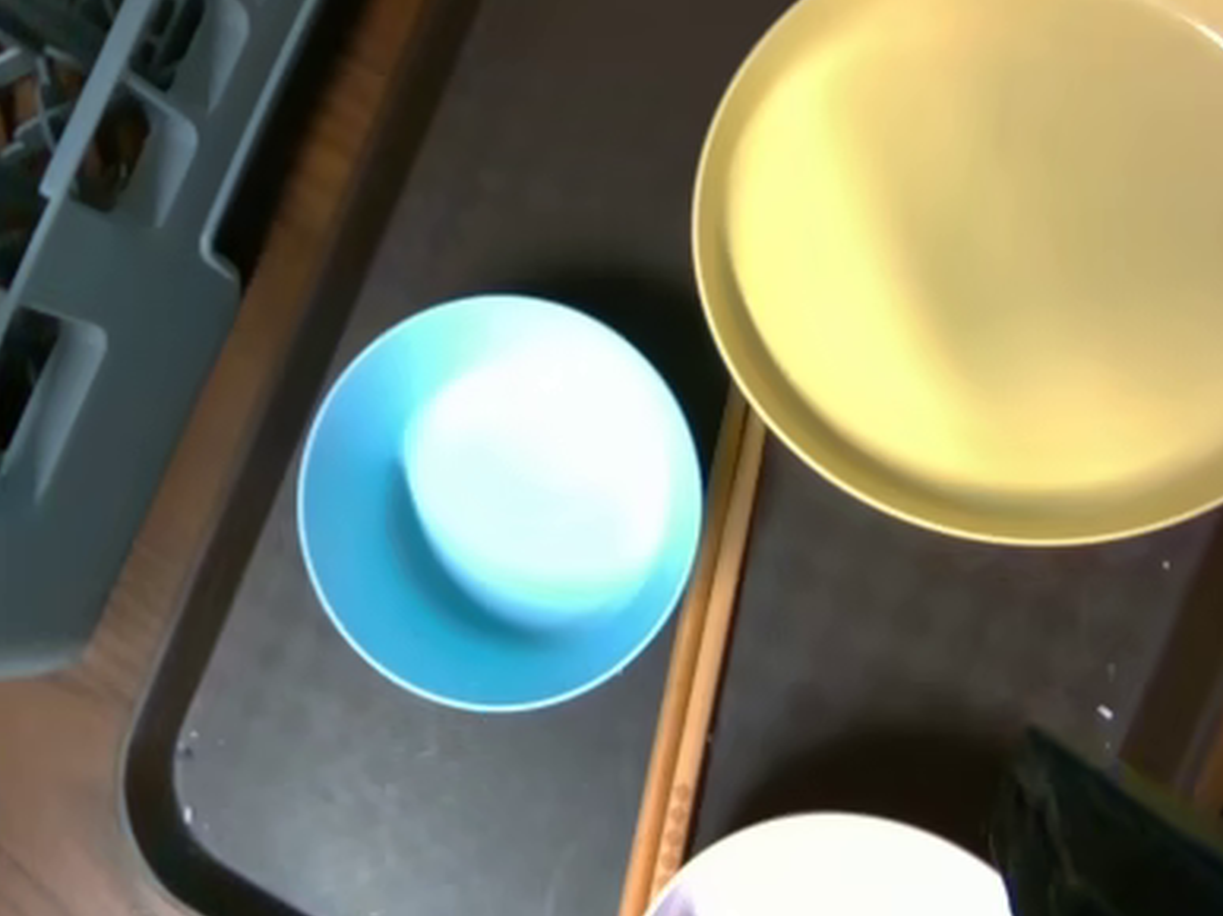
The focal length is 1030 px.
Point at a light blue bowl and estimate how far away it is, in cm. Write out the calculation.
Position in the image: (497, 582)
Endpoints: (354, 648), (642, 360)
Apparent size = sqrt((642 - 354)**2 + (648 - 360)**2) = 407 px
Actual size ~ 12.2 cm
Distance from the camera = focal length * actual size / apparent size = 1030 * 12.2 / 407 = 30.9 cm
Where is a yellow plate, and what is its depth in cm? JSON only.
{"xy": [1050, 222], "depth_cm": 30.6}
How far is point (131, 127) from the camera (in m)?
0.308
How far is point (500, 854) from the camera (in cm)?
33.2
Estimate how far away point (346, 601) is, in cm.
31.4
